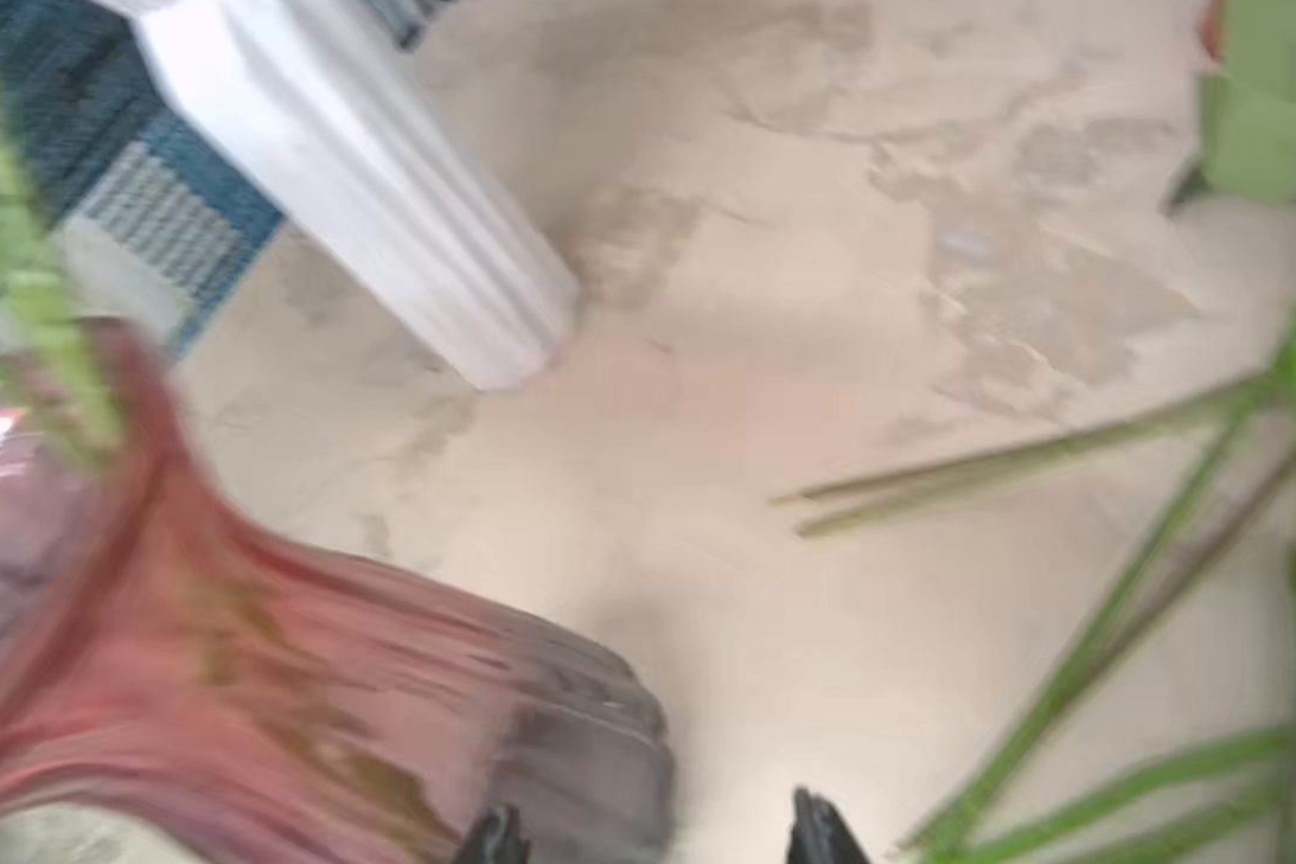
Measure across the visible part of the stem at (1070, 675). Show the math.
Physical size ≈ 15.0 cm
Edge pixels: (942, 852), (1236, 448)
Size in the image = sqrt((1236 - 942)^2 + (852 - 448)^2) = 500 px
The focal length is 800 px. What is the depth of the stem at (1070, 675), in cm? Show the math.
Distance from the camera = focal length * physical size / size in the image = 800 * 15.0 / 500 = 24.0 cm
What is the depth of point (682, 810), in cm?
27.5
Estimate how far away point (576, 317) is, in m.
0.434
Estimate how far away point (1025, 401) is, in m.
0.295
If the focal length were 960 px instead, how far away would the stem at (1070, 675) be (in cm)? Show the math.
Distance from the camera = focal length * physical size / size in the image = 960 * 15.0 / 500 = 28.8 cm
